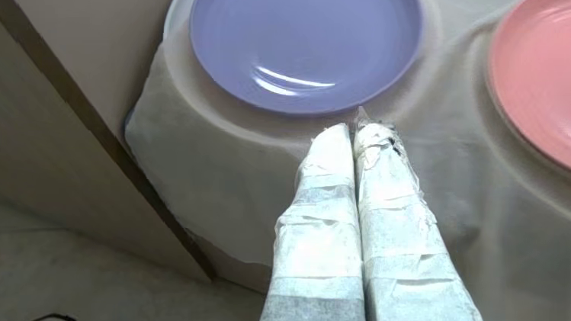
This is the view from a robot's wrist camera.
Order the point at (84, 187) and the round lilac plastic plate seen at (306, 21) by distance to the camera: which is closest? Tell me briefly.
The round lilac plastic plate seen at (306, 21) is nearer.
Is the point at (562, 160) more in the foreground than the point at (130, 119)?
yes
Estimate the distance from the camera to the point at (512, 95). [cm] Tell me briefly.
The depth is 35.7 centimeters.
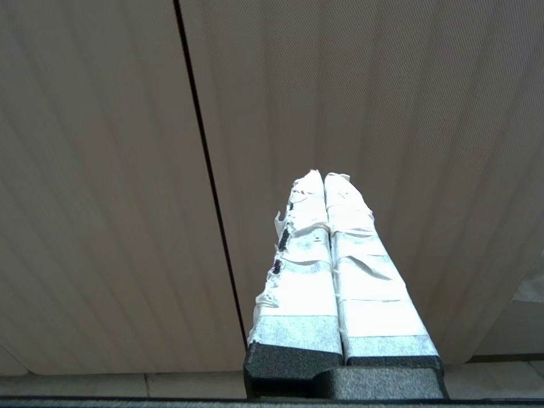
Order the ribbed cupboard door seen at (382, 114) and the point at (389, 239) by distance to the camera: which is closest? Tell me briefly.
The ribbed cupboard door seen at (382, 114) is nearer.
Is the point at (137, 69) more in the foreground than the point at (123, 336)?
yes
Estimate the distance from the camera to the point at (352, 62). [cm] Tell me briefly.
The depth is 30.1 centimeters.
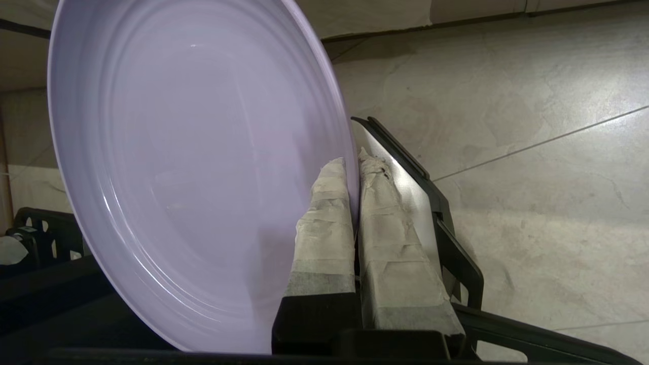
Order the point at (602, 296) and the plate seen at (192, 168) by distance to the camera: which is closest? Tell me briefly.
The plate seen at (192, 168) is nearer.
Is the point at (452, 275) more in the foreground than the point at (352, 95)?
yes
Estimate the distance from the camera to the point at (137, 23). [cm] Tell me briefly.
The depth is 17.0 centimeters.
